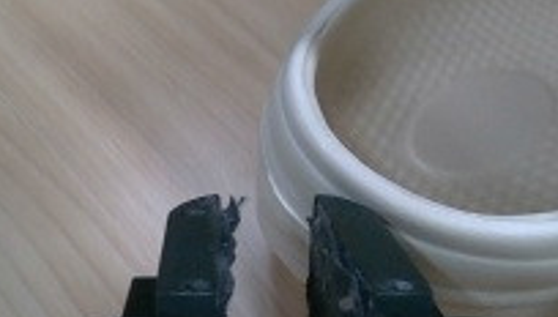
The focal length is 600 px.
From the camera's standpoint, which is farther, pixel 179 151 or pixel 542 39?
pixel 179 151

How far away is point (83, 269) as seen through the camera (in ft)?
0.527

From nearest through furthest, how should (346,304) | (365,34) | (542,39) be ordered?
1. (346,304)
2. (365,34)
3. (542,39)

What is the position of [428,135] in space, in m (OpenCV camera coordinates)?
(0.028, -0.004, 0.120)

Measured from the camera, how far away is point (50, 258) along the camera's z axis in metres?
0.163

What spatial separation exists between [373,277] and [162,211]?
0.108 metres

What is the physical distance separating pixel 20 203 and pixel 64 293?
3.6 cm

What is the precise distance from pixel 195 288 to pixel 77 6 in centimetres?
18.5

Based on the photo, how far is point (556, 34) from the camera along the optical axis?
0.494 feet

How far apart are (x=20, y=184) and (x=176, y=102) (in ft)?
0.187

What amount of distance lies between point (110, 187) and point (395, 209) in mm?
113

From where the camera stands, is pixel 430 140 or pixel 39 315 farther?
pixel 39 315

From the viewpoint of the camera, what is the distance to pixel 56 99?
0.200m

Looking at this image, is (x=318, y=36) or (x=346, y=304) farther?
(x=318, y=36)

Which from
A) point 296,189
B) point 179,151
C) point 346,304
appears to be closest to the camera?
point 346,304

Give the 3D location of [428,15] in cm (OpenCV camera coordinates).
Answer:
(3.4, -3.3, 14.7)

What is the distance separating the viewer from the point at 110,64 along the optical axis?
0.690ft

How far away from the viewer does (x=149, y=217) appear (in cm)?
17.1

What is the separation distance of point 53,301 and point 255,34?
118 mm

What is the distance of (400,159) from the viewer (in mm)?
113

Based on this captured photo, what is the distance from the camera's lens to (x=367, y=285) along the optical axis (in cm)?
7.3

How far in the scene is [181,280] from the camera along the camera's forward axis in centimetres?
7.7

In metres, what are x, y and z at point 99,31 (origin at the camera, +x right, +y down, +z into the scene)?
(-0.067, -0.047, 0.221)
